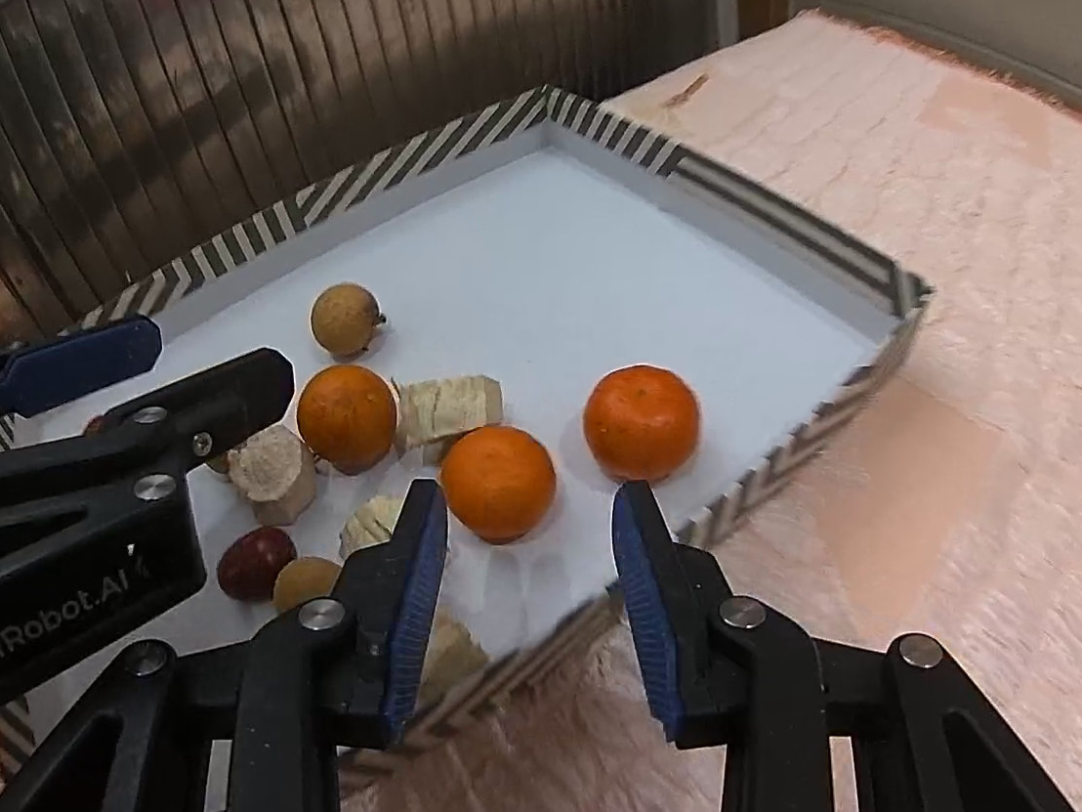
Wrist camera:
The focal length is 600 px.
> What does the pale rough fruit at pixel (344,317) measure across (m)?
Roughly 0.026 m.
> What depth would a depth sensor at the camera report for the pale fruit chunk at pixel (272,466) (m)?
Roughly 0.176 m.
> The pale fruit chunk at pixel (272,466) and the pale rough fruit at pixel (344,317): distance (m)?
Roughly 0.064 m.
